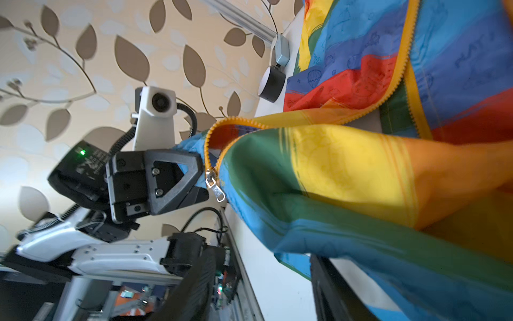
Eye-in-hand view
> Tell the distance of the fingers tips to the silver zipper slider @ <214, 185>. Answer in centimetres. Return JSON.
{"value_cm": 7.3}
